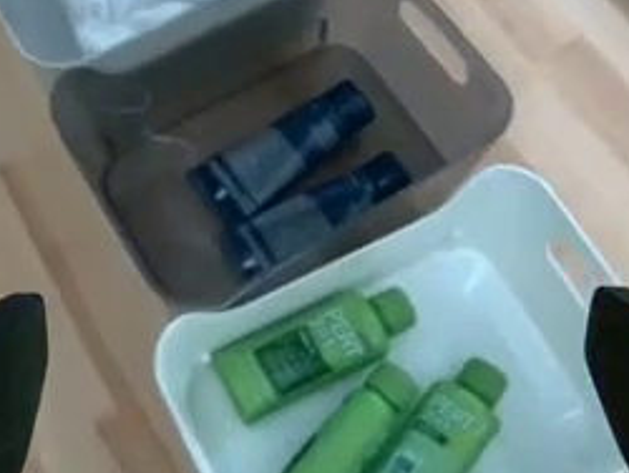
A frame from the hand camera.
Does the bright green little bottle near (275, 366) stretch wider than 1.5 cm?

Yep.

